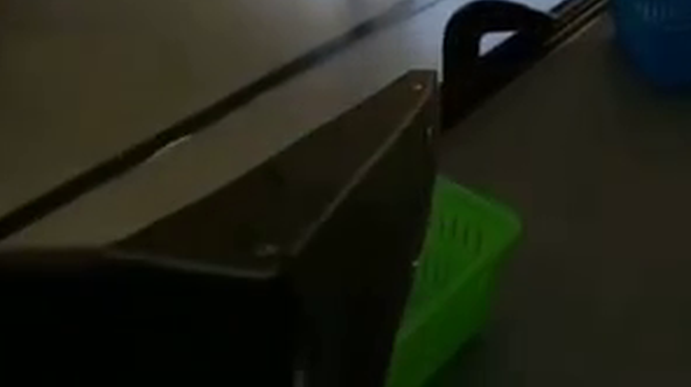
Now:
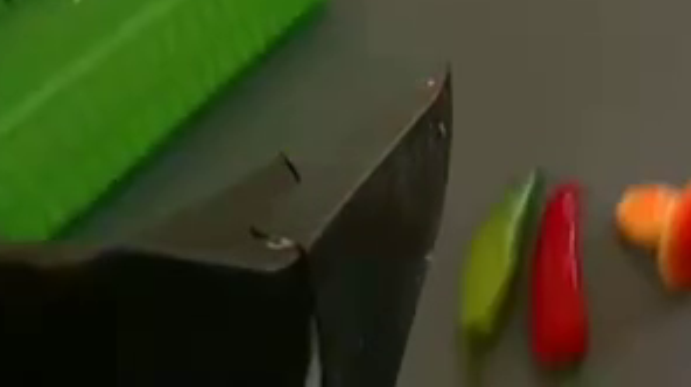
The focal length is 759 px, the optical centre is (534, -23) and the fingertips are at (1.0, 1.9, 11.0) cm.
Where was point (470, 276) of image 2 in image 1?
out of view
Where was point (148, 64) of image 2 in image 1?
out of view
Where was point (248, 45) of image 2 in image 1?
[428, 370]
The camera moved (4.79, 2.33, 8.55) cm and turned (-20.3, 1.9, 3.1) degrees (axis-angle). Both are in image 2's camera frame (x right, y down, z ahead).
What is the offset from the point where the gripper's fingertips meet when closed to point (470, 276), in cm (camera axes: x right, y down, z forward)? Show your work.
Same point in image 1: out of view, so can't triangulate
Depth ≈ 20.1 cm
Right of the camera = (x − centre x) × depth / focal length = (470 − 534) × 20.1 / 759 = -1.7 cm
Down from the camera = (y − centre y) × depth / focal length = (276 − (-23)) × 20.1 / 759 = 7.9 cm
Offset = (right, down, depth) − fingertips = (-1.7, 7.9, 20.1) − (1.0, 1.9, 11.0) = (-2.7, 6.0, 9.1) cm
Would the fingertips close on that exact spot? no
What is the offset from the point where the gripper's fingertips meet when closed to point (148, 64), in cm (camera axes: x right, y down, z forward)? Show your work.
Same point in image 1: out of view, so can't triangulate
Depth ≈ 21.1 cm
Right of the camera = (x − centre x) × depth / focal length = (148 − 534) × 21.1 / 759 = -10.7 cm
Down from the camera = (y − centre y) × depth / focal length = (64 − (-23)) × 21.1 / 759 = 2.4 cm
Offset = (right, down, depth) − fingertips = (-10.7, 2.4, 21.1) − (1.0, 1.9, 11.0) = (-11.7, 0.5, 10.1) cm
Would the fingertips close on that exact spot? no
